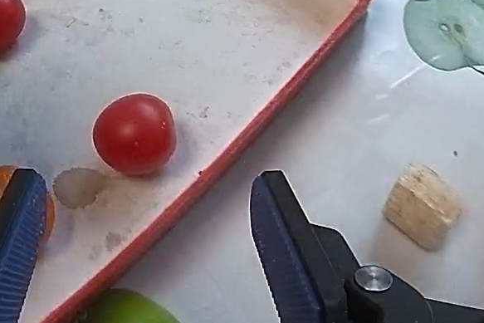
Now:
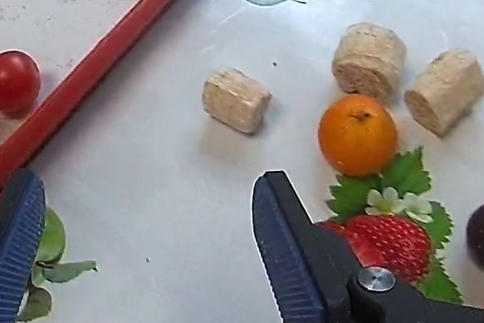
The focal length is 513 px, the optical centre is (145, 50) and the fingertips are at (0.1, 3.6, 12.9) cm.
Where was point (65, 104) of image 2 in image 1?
[208, 177]
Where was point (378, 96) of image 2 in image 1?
out of view
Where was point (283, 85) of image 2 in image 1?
[466, 185]
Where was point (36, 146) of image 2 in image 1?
[165, 232]
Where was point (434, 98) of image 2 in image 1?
out of view
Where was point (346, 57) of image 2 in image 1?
out of view
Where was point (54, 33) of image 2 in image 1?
[184, 65]
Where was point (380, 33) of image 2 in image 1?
out of view
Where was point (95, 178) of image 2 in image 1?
[235, 283]
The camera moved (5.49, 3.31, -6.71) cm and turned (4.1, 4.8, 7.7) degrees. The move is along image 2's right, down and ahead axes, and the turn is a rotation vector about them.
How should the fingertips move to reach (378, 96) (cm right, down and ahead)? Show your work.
In image 1: out of view, so can't triangulate
Estimated depth ≈ 22.1 cm
Right of the camera ≈ 10.9 cm
Down from the camera ≈ 2.1 cm
From the fingertips = (right, down, depth) − fingertips = (10.9, 2.1, 22.1) − (0.1, 3.6, 12.9) = (10.8, -1.5, 9.2) cm
Between the fingers? no
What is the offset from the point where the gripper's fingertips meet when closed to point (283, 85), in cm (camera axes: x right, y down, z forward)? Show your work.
In image 1: (466, 185)
Lens distortion: too large to triangulate
Estimated depth ≈ 25.0 cm
Right of the camera ≈ 6.9 cm
Down from the camera ≈ 1.8 cm
From the fingertips = (right, down, depth) − fingertips = (6.9, 1.8, 25.0) − (0.1, 3.6, 12.9) = (6.8, -1.8, 12.1) cm
Between the fingers? no
